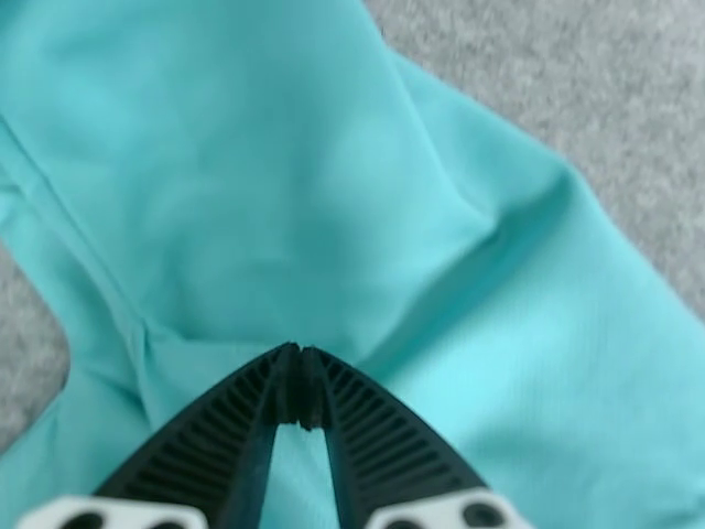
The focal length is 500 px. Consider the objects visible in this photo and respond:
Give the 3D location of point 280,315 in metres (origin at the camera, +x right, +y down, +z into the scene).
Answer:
(-0.023, 0.015, 0.146)

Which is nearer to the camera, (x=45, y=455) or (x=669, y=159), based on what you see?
(x=45, y=455)

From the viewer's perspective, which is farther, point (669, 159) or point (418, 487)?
point (669, 159)

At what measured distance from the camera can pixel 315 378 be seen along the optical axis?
0.113 meters

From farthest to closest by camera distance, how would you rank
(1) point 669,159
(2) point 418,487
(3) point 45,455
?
(1) point 669,159 > (3) point 45,455 > (2) point 418,487

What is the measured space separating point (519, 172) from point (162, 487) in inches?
5.03

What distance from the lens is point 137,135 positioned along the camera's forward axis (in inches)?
5.99

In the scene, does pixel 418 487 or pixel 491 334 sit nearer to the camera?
pixel 418 487

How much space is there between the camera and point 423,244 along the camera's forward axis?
5.82 inches

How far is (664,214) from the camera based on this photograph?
167 millimetres

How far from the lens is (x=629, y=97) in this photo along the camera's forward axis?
17.5 cm

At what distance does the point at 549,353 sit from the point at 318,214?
0.260 ft

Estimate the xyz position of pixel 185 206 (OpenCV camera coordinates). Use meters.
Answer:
(-0.052, -0.017, 0.149)

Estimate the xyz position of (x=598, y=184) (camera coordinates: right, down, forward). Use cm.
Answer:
(8.0, -2.7, 16.8)

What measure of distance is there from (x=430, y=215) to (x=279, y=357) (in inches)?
2.47

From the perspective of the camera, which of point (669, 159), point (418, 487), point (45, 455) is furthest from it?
point (669, 159)

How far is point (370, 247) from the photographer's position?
146 mm

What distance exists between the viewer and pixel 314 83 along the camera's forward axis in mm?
151

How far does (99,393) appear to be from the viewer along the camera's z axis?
13.9cm

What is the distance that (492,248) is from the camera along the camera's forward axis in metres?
0.152

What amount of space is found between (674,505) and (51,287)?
19.0 cm

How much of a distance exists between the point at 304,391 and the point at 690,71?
177 millimetres
